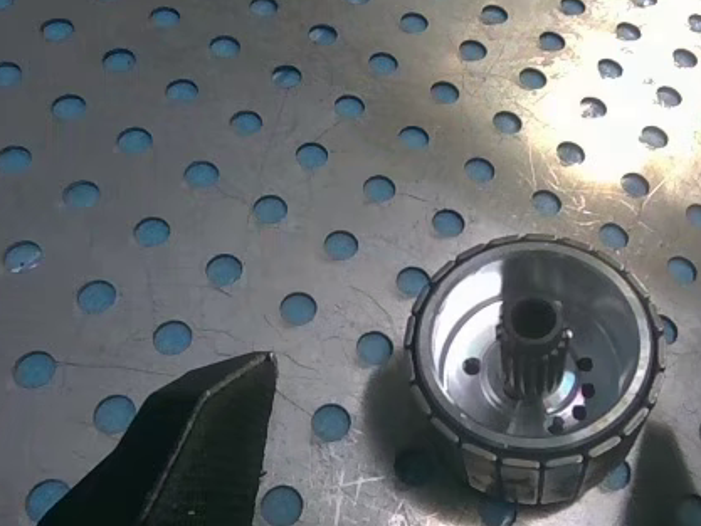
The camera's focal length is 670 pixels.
### Depth check: is the point at [679, 525] in front of the point at [184, 417] from the camera's point of view? Yes or no?
no

### Now determine: the point at [89, 496] or the point at [209, 377], which is farther from the camera?
the point at [209, 377]

### depth from camera for the metal roller seen at [535, 387]
A rough figure will do.
about 0.09 meters

### How far off is the metal roller seen at [535, 387] from the point at [363, 187]? A rough figure will do.
about 0.06 meters

### How far away does the point at [363, 187] sit from the point where this was shot? A rough figure will do.
about 0.13 meters

### Determine the distance from the point at [209, 377] to the point at [679, 525]. A rough figure will do.
about 0.08 meters

### Is the point at [637, 454] located more distant from the camera compared to the point at [669, 205]? Yes or no?
no

